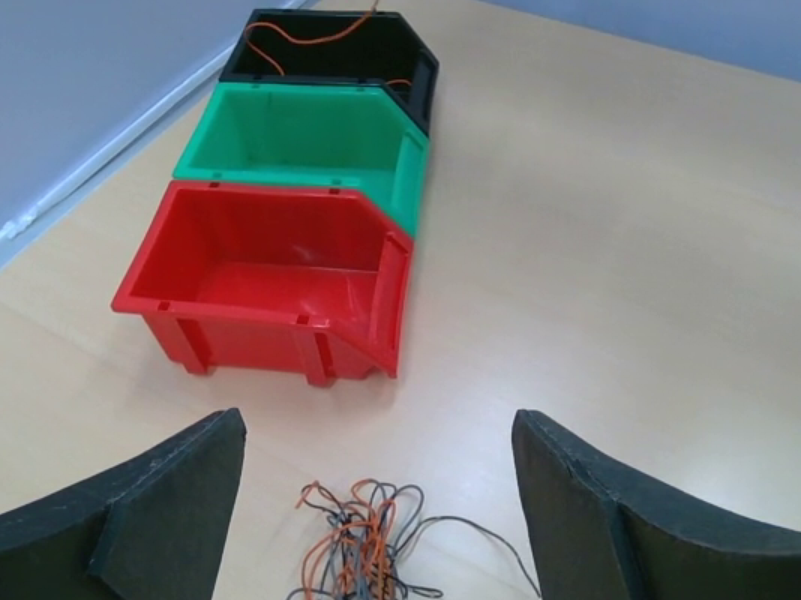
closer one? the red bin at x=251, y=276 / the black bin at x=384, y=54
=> the red bin
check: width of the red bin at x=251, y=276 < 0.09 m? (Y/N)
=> N
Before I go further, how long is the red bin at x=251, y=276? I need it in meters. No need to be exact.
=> about 0.19 m
